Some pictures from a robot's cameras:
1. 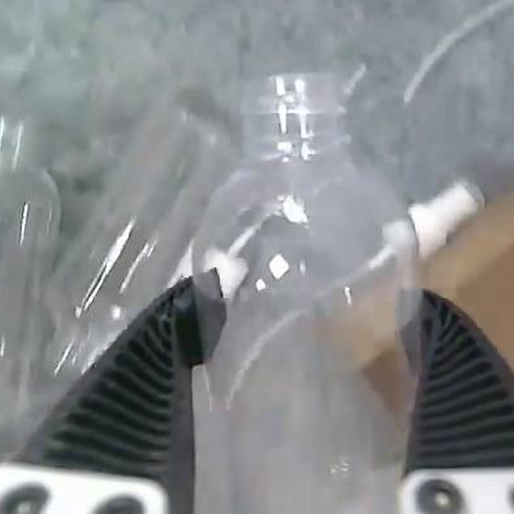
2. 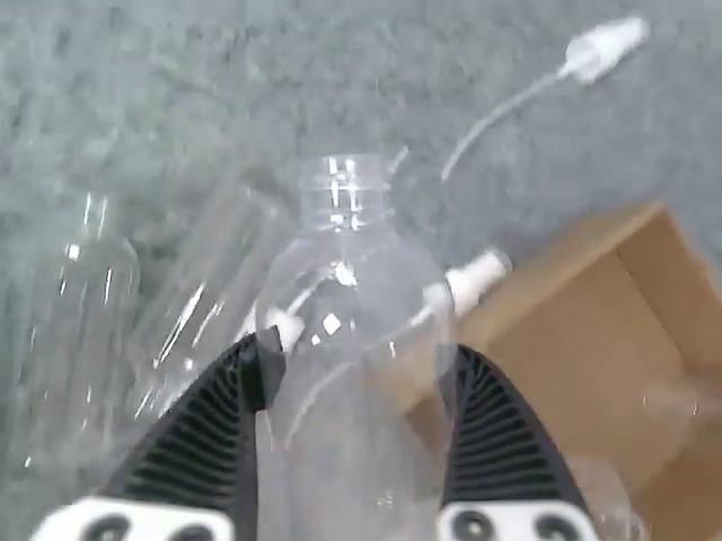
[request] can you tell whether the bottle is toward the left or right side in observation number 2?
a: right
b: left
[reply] b
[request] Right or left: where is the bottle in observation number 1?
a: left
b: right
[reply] a
